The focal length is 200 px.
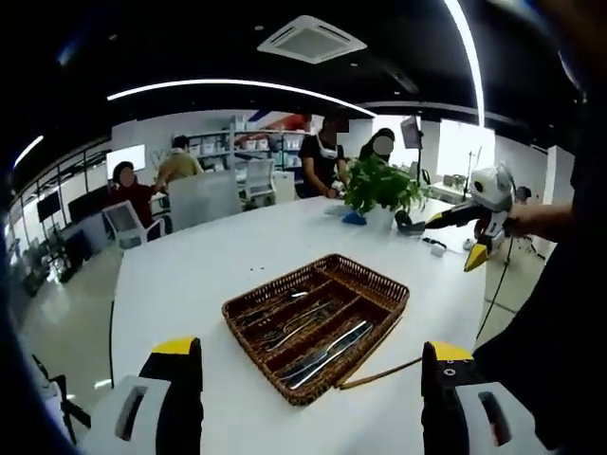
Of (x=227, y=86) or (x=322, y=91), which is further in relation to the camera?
(x=322, y=91)

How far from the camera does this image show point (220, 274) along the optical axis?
51.7 centimetres

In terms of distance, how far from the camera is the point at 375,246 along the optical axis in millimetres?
714

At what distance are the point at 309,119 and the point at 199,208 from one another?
497.7cm

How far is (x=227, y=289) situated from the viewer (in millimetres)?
466

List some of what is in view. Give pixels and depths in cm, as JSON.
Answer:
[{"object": "white pot", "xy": [379, 221], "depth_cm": 86.9}]

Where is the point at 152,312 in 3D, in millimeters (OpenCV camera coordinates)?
(-388, 164, 342)

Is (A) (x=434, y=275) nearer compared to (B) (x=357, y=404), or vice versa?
(B) (x=357, y=404)

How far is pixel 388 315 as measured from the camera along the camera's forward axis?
0.372 meters

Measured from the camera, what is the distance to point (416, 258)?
648mm

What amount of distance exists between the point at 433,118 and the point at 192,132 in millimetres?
5763

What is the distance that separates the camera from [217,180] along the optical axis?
1.108m

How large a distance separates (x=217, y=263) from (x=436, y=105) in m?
5.368

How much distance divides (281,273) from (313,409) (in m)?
0.369

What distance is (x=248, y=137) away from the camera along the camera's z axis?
3.962 meters

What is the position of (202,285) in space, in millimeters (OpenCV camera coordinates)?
(-295, 111, 463)

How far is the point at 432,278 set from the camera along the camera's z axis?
0.539 metres

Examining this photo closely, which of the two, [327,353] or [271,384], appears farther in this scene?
[327,353]
